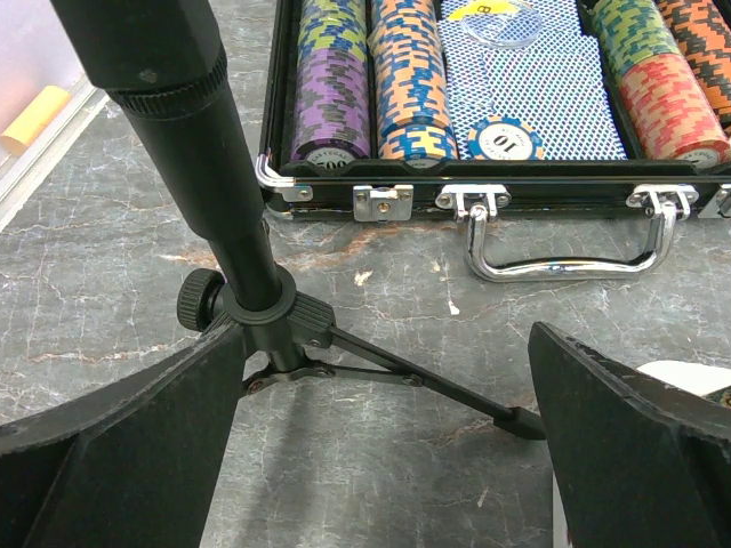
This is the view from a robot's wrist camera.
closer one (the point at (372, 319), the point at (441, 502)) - The point at (441, 502)
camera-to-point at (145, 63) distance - 74 mm
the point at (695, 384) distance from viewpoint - 216 mm
